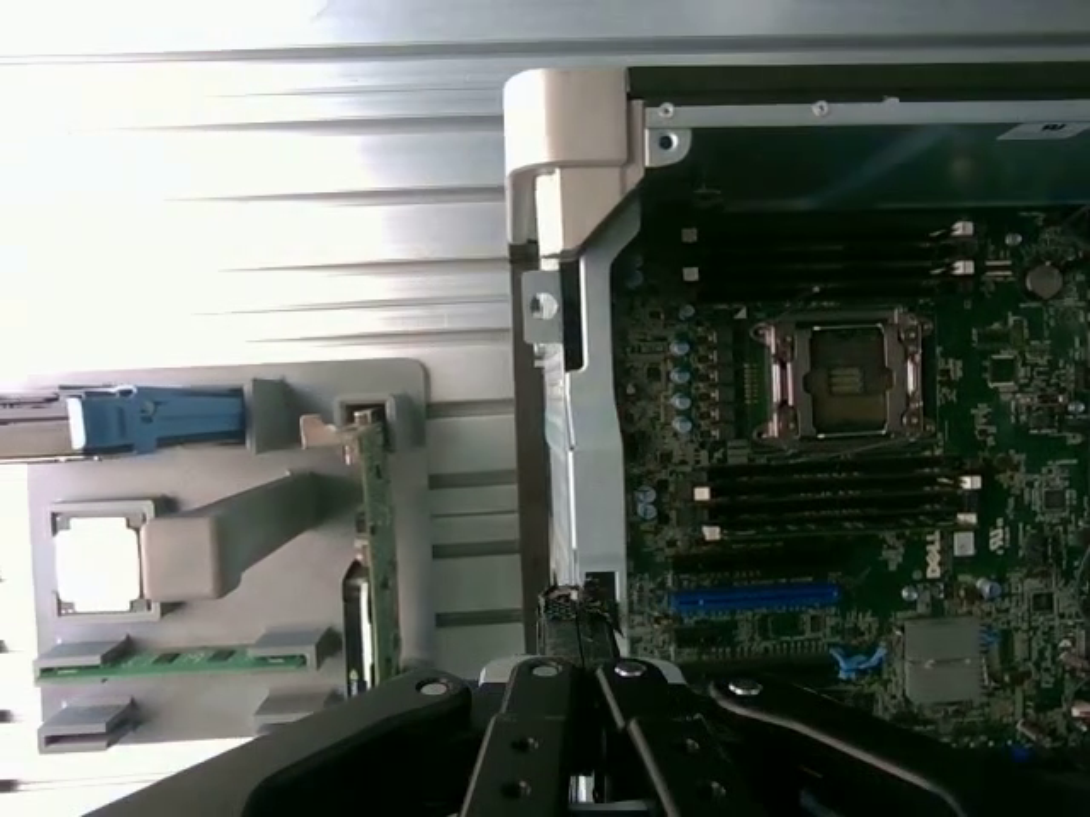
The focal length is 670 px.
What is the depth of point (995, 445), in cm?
37.1
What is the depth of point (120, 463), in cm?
36.3
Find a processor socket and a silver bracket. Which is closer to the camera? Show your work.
Processor socket: pixel (845, 378), depth: about 36.3 cm
Silver bracket: pixel (542, 307), depth: about 22.3 cm
Comparison: 22.3 < 36.3
Closer: silver bracket
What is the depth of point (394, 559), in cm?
33.6
